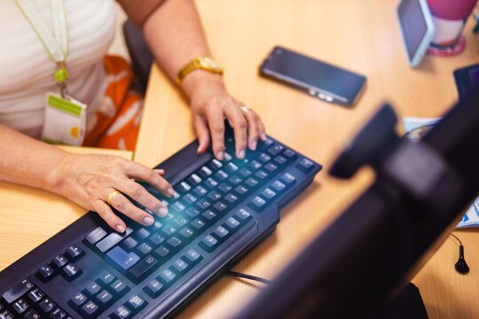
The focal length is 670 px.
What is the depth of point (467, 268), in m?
0.814
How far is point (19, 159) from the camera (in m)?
0.883
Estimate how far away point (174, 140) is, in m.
0.964
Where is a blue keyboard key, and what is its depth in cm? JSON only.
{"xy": [122, 258], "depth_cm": 76.5}
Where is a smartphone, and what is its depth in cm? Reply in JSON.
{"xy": [313, 76], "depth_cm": 106.1}
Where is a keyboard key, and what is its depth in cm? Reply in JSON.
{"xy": [112, 240], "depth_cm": 78.7}
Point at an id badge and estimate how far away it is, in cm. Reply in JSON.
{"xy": [64, 120], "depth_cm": 104.0}
